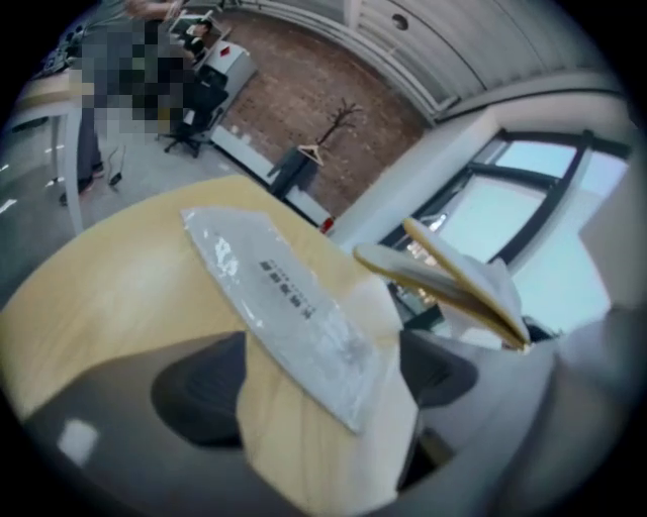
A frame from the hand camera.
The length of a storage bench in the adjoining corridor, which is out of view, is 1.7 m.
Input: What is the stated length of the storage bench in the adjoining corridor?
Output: The stated length of the storage bench is 1.7 m.
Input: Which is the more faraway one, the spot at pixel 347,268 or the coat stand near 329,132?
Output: the coat stand near 329,132
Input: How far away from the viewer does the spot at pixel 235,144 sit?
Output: roughly 1980 millimetres
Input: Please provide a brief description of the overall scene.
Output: The photograph is a tilted, wide-angle view of an indoor room, with a light wooden tabletop in the foreground on which a translucent plastic packet rests. A brown wall, a coat stand and an office chair are visible in the background, and there are bright windows on the right. Part of the upper left is obscured by pixelation.
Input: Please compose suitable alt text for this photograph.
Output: A fisheye view shows a gripper above a plastic packet on a light wooden table in a bright room.
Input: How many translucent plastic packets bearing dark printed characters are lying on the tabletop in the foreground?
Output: There is one such packet on the tabletop.
